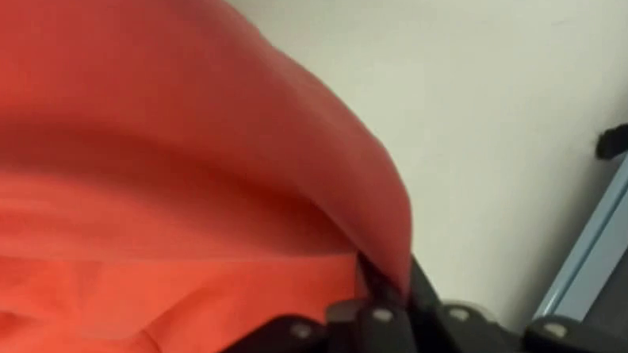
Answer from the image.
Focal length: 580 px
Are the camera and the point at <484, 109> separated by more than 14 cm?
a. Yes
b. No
a
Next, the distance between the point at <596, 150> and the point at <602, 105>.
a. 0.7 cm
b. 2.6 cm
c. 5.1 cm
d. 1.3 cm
b
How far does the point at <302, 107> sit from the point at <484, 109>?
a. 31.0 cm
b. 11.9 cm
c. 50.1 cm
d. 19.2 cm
d
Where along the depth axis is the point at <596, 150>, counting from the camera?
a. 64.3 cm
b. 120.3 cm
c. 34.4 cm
c
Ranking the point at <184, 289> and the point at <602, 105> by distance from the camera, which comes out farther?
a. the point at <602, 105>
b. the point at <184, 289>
a
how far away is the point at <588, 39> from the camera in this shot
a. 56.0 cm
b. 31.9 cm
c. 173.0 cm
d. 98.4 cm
b
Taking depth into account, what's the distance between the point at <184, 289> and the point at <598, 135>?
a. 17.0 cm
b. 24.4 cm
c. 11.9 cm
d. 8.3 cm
b
